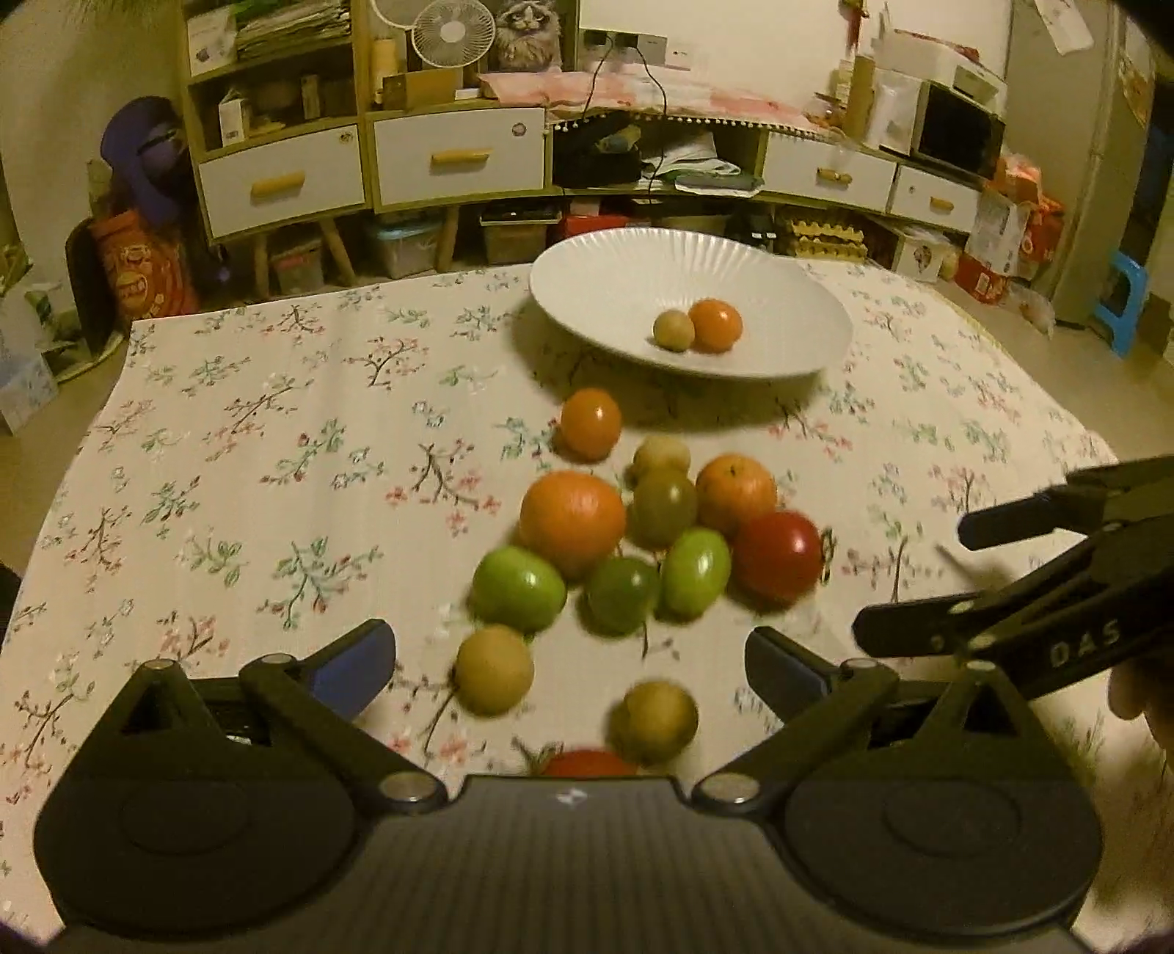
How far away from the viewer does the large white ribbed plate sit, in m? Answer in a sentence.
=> From the viewpoint of this photo, the large white ribbed plate is 0.356 metres away.
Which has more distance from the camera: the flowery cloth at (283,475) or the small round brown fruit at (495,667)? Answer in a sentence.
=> Of the small round brown fruit at (495,667) and the flowery cloth at (283,475), the one with the larger depth is the flowery cloth.
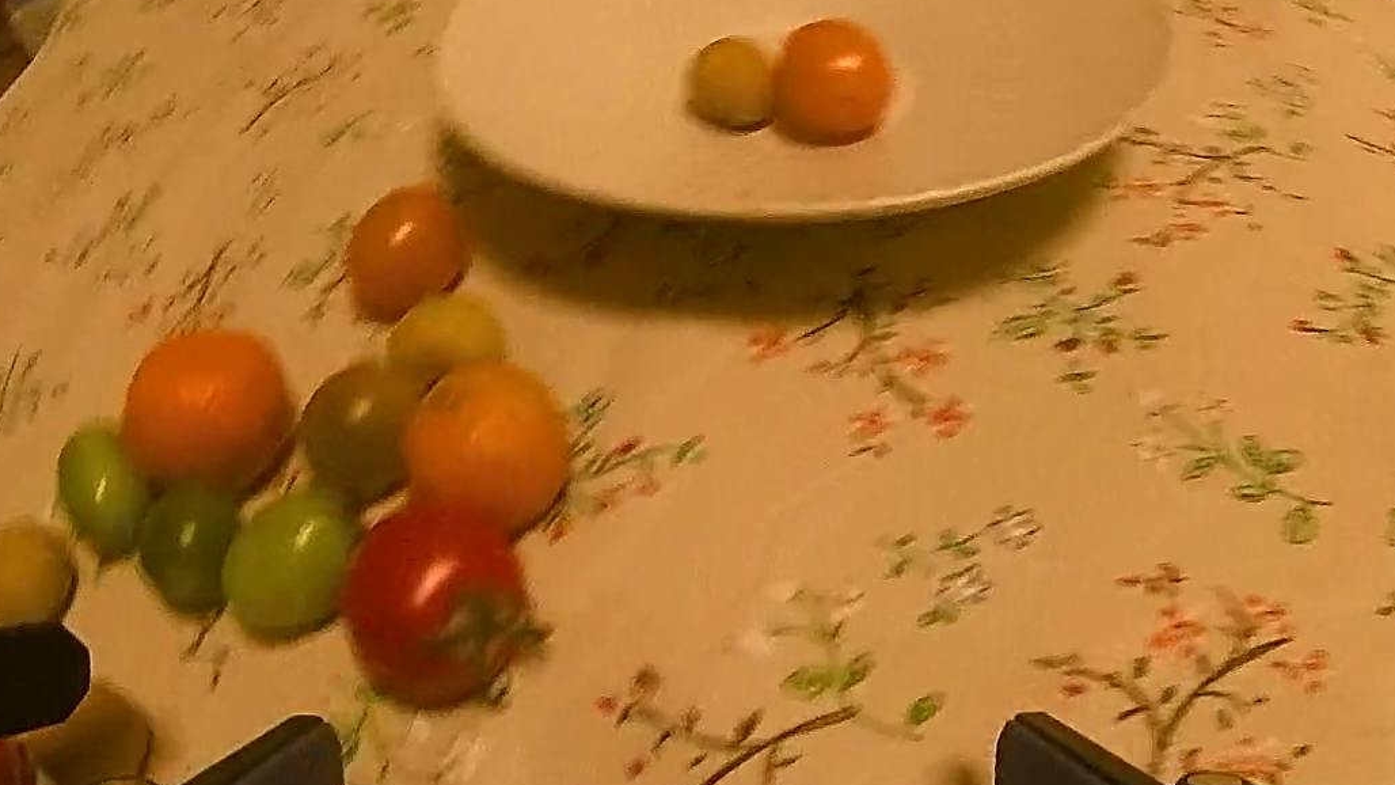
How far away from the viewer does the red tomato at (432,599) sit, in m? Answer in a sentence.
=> From the viewpoint of this photo, the red tomato at (432,599) is 0.175 metres away.
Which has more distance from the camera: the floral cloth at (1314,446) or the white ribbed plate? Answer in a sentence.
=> Of the white ribbed plate and the floral cloth at (1314,446), the one with the larger depth is the white ribbed plate.
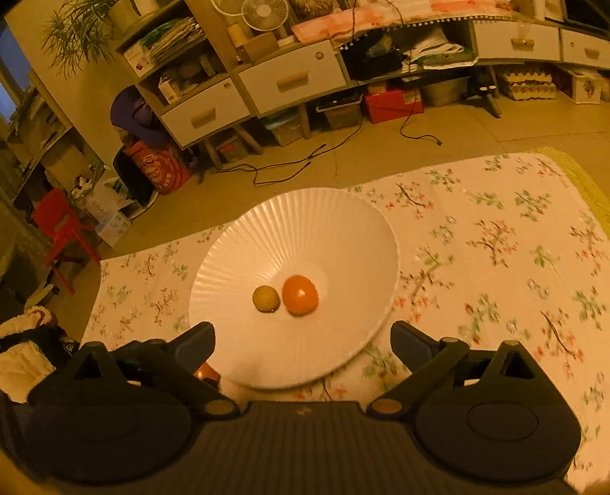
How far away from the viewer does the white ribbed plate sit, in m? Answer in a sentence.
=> From the viewpoint of this photo, the white ribbed plate is 0.284 metres away.
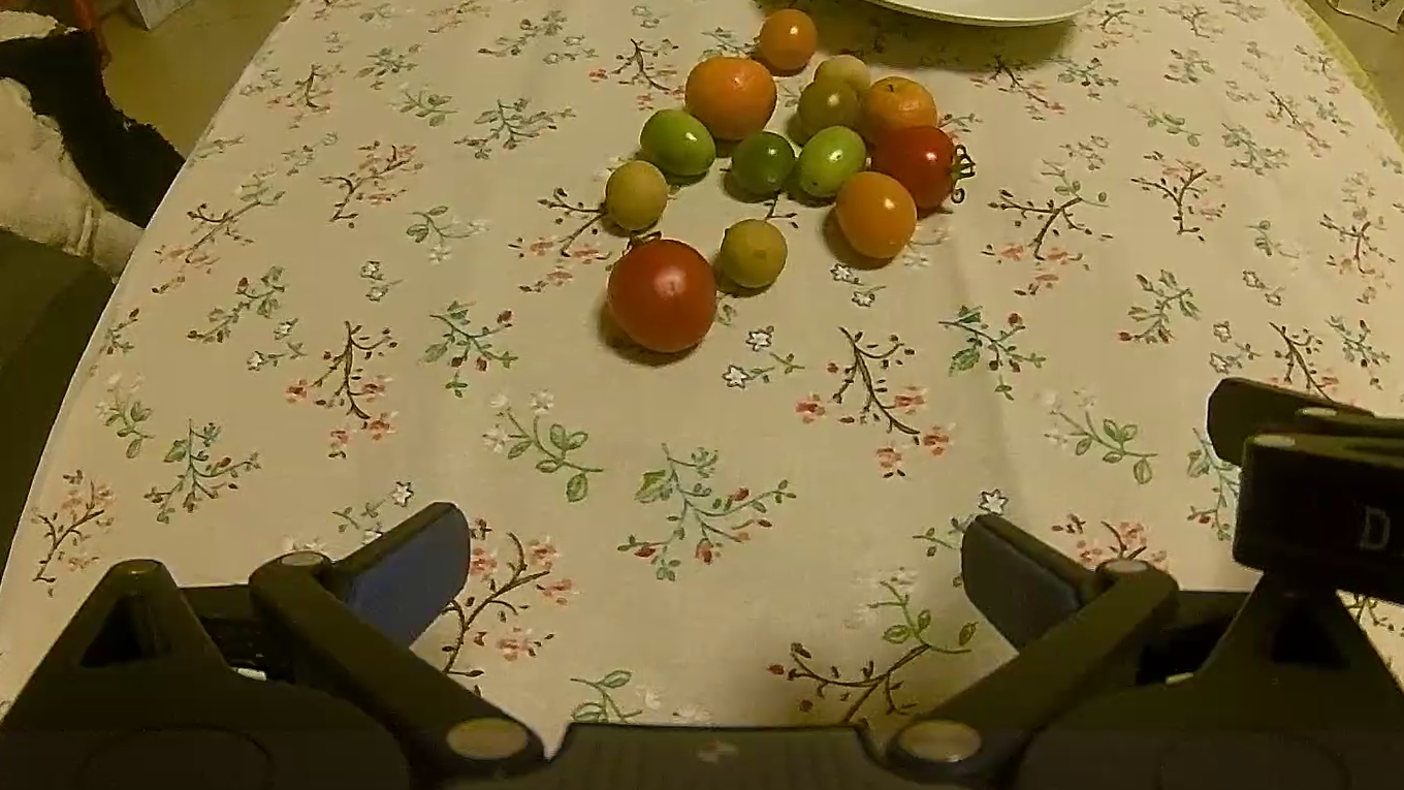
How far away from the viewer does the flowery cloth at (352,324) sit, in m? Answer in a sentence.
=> From the viewpoint of this photo, the flowery cloth at (352,324) is 0.290 metres away.
